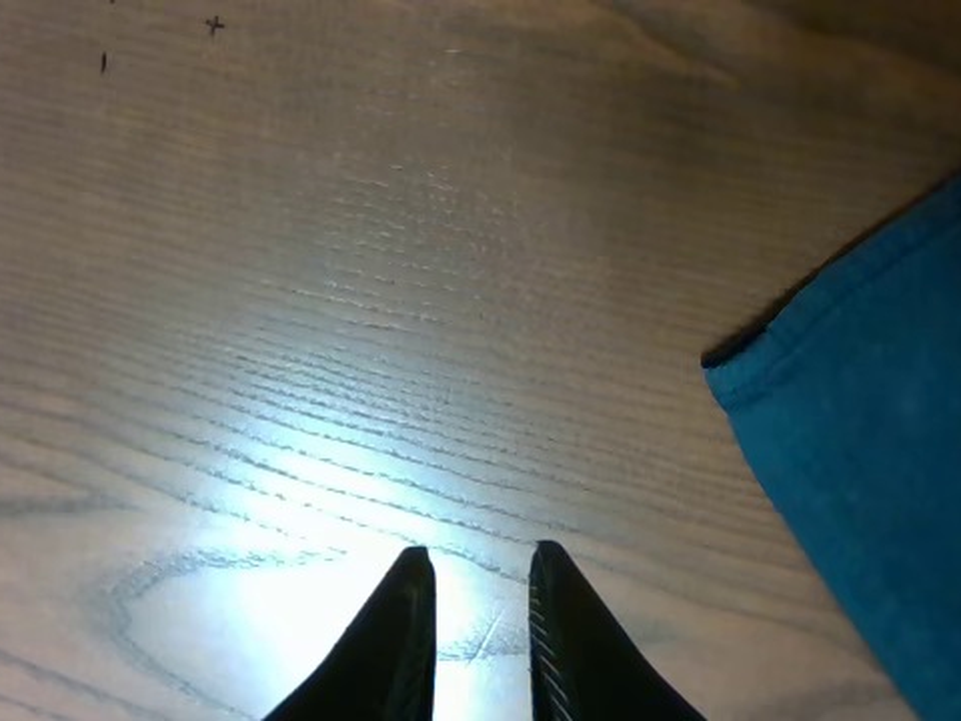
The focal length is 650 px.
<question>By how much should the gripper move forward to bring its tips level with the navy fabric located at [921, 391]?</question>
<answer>around 11 centimetres</answer>
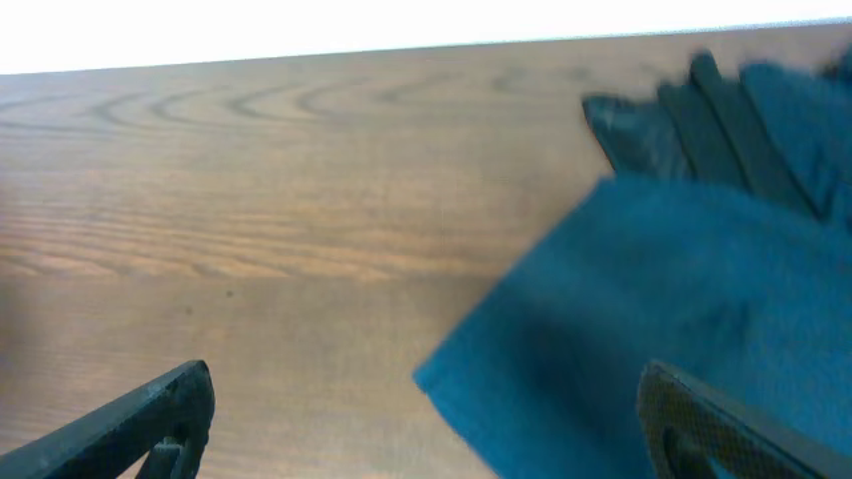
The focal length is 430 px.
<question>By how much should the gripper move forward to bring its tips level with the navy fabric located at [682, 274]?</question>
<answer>around 21 centimetres</answer>
